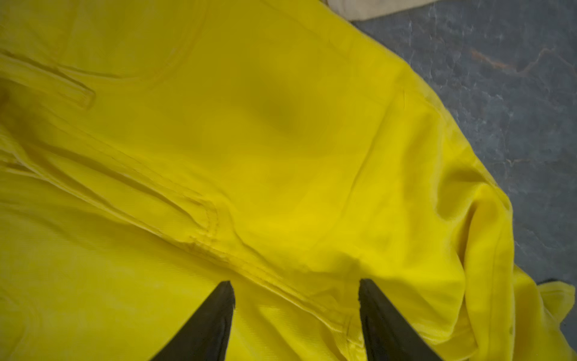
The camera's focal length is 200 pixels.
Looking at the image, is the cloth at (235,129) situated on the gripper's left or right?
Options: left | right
left
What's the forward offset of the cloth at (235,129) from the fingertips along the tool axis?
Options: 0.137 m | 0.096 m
0.096 m
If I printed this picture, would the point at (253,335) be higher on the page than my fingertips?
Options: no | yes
no
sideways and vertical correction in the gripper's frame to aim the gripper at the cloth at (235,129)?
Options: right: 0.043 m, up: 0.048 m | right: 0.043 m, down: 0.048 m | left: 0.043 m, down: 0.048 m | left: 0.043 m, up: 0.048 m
left: 0.043 m, up: 0.048 m
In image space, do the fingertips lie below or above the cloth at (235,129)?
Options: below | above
below
